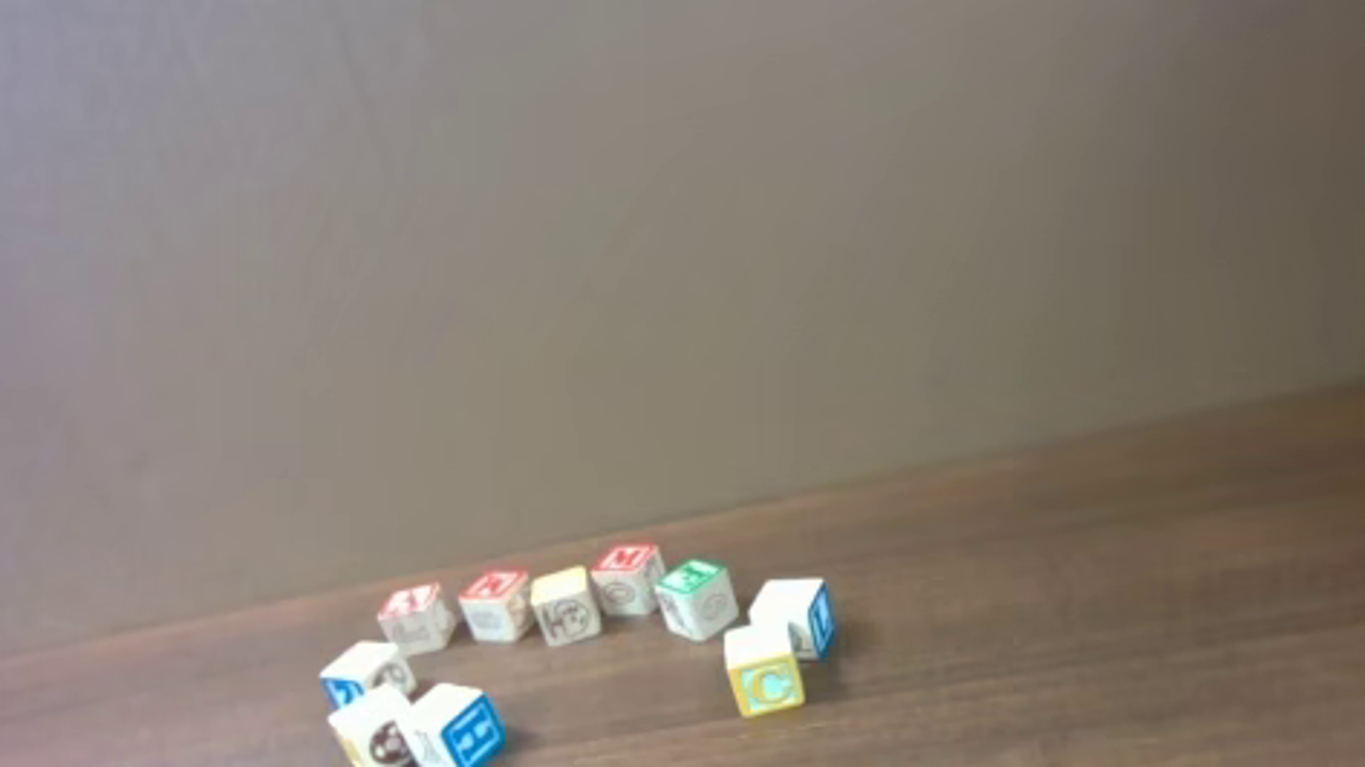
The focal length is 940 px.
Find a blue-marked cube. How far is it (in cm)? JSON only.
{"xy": [454, 730], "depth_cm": 42.5}
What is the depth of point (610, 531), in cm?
64.9
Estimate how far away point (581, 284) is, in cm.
57.3
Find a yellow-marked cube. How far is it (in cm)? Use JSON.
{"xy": [760, 658], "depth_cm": 41.9}
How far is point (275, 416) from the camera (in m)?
0.607
